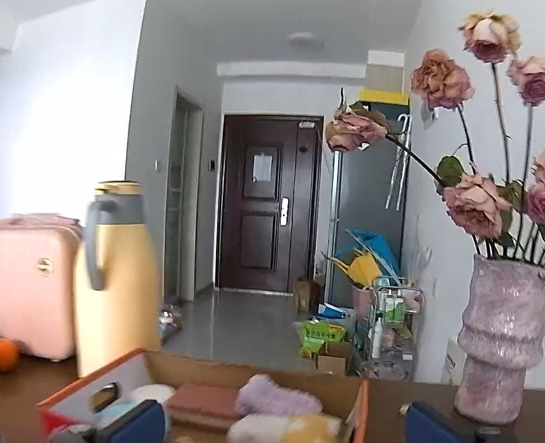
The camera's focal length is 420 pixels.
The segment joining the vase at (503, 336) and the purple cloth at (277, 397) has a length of 0.31m.
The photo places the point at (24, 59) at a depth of 2.95m.
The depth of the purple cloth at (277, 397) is 0.46m.
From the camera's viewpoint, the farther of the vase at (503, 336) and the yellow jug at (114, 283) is the yellow jug.
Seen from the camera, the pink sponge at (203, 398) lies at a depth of 0.49m.
